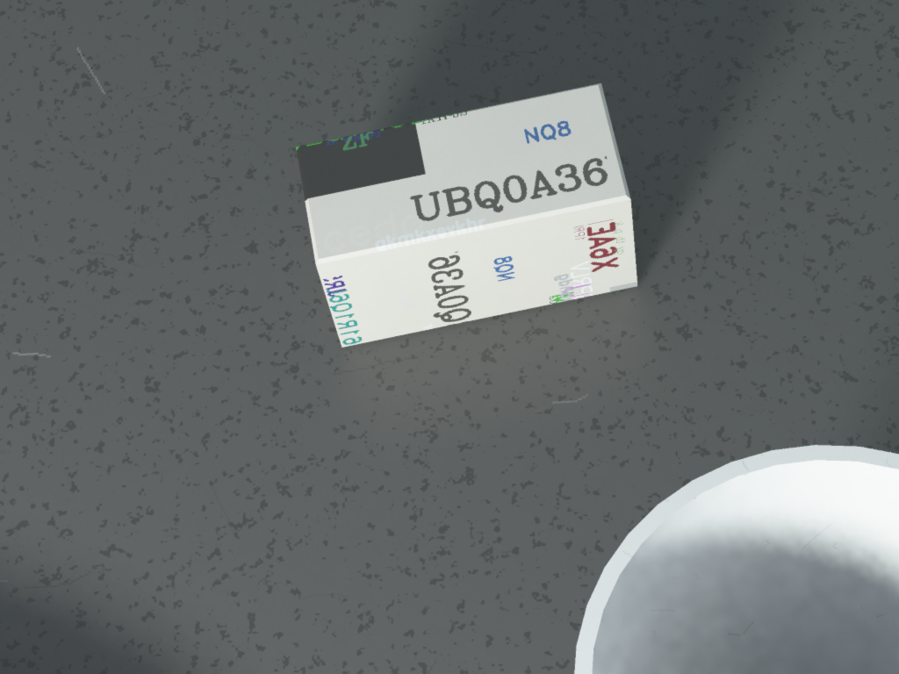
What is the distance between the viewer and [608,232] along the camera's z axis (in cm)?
51.2

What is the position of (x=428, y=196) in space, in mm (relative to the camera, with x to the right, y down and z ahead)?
(-5, -31, 507)

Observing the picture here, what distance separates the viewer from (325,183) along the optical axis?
1.678ft

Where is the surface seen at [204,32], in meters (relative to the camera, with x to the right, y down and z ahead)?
(-0.062, -0.078, 0.585)

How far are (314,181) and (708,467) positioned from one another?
108mm

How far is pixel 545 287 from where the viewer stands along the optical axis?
52.8 cm

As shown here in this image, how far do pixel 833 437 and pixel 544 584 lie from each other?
0.07 m

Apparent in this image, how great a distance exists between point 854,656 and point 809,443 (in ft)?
0.21

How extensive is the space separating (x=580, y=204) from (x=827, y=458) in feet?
0.37

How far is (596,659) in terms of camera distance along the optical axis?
1.311 feet

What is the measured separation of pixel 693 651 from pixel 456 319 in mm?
118

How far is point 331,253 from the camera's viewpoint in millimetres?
503

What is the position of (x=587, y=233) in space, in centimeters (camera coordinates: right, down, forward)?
(3.1, -2.3, 51.1)

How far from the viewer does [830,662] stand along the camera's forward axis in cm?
46.6

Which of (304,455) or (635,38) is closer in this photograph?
(304,455)

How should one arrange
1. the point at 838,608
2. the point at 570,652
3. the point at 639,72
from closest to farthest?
the point at 838,608
the point at 570,652
the point at 639,72

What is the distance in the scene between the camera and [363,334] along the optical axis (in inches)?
20.96

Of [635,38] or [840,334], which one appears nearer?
[840,334]

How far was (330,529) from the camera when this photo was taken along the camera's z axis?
1.688ft

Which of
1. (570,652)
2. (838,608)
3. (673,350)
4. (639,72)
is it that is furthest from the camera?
(639,72)

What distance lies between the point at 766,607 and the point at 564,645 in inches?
2.41

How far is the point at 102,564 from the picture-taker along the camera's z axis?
20.33 inches
